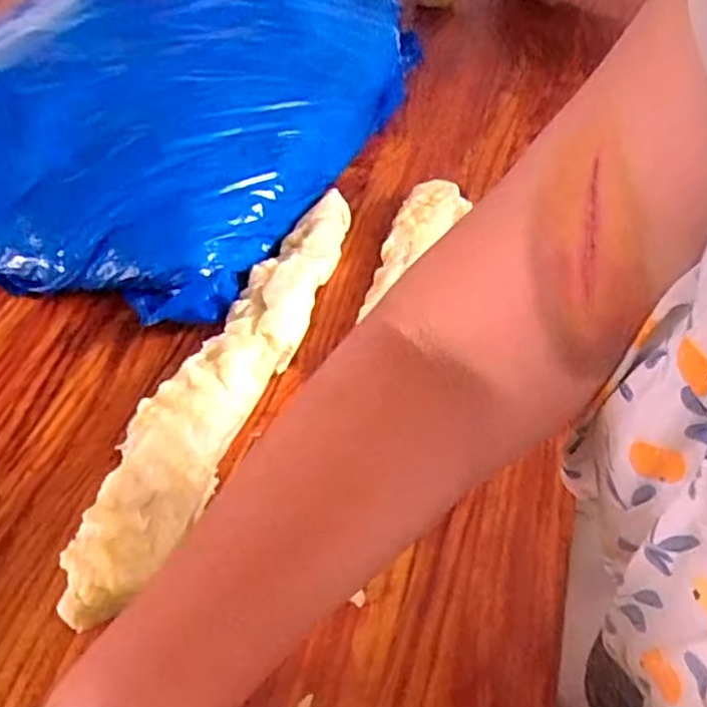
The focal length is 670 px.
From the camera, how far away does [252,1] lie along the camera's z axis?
102.4cm

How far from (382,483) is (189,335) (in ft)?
1.67

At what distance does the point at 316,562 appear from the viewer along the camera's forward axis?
0.26m

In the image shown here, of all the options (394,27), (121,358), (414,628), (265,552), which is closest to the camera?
(265,552)

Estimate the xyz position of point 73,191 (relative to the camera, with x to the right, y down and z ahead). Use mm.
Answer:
(-311, -178, 788)

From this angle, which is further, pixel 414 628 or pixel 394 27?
pixel 394 27

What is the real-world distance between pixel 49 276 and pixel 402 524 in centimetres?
64.7

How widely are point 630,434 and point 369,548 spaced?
0.12 meters

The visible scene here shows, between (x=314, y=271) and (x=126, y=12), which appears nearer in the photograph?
(x=314, y=271)

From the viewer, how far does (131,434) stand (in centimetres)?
61.2

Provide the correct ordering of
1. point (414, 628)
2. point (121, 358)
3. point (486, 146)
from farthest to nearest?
1. point (486, 146)
2. point (121, 358)
3. point (414, 628)

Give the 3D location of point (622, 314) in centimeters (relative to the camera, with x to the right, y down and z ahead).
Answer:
(10.4, -1.4, 25.5)

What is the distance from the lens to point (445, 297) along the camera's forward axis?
0.28 m

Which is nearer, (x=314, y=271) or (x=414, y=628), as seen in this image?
(x=414, y=628)

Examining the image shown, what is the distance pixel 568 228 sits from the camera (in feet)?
0.82

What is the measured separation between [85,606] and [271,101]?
0.64 m

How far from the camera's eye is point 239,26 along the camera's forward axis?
0.97 meters

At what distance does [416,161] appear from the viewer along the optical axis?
3.114 ft

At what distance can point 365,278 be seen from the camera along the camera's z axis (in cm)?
79.4

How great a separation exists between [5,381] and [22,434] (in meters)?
0.08

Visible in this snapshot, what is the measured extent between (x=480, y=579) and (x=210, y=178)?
53.6 cm

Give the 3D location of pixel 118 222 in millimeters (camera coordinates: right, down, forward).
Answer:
(-248, -136, 745)

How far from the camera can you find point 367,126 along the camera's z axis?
1.00 metres
